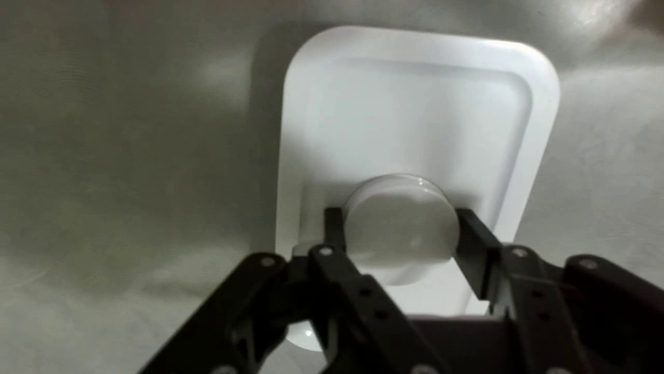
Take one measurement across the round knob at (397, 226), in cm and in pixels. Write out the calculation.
True size ≈ 4.9 cm
Endpoints: (368, 180), (427, 272)
Size in pixels = √((427 - 368)² + (272 - 180)²) = 109 px
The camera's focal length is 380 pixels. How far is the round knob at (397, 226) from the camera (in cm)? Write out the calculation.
Distance from the camera = focal length × true size / size in pixels = 380 × 4.9 / 109 = 17.1 cm
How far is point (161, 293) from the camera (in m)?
0.245
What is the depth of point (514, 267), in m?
0.113
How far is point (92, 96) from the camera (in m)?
0.187
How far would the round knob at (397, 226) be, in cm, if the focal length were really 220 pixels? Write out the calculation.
Distance from the camera = focal length × true size / size in pixels = 220 × 4.9 / 109 = 9.9 cm
